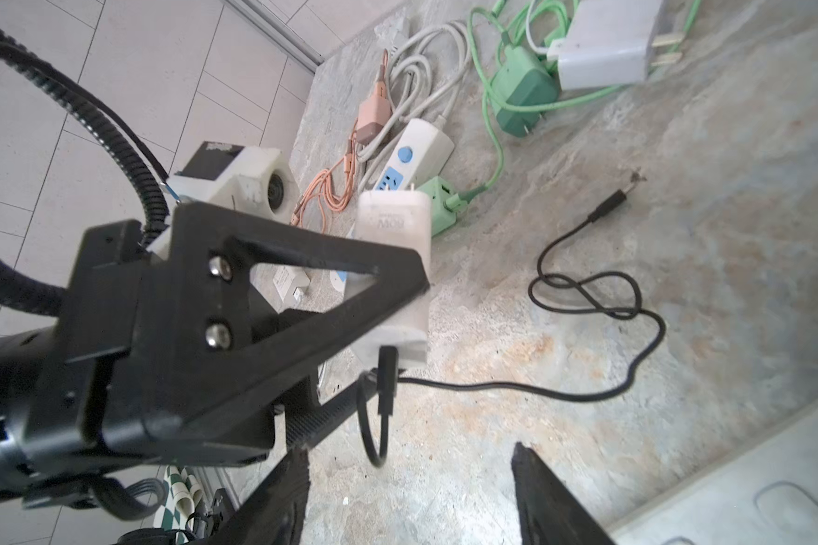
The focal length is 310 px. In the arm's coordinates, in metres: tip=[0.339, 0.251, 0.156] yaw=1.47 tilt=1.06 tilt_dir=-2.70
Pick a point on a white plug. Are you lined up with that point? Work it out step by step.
White plug: at (603, 55)
Spot straight below the gripper: (571, 441)
Gap right in the image ≈ 0.069 m
Gap up in the image ≈ 0.214 m
Image right, in the arm's axes = (cos(yaw), sin(yaw)) = (cos(1.47), sin(1.47)) = (0.101, 0.995)
Image up, in the arm's axes = (-sin(yaw), cos(yaw)) = (-0.995, 0.101)
Move = gap right * image right + gap up * image up = 0.069 * (0.101, 0.995) + 0.214 * (-0.995, 0.101) = (-0.206, 0.090) m
New position = tip + move = (0.339, 0.251) + (-0.206, 0.090) = (0.133, 0.341) m
Length of the move = sqrt((-0.206)^2 + 0.090^2) = 0.225 m
Lined up (within 0.02 m)? 0.225 >= 0.02, so no
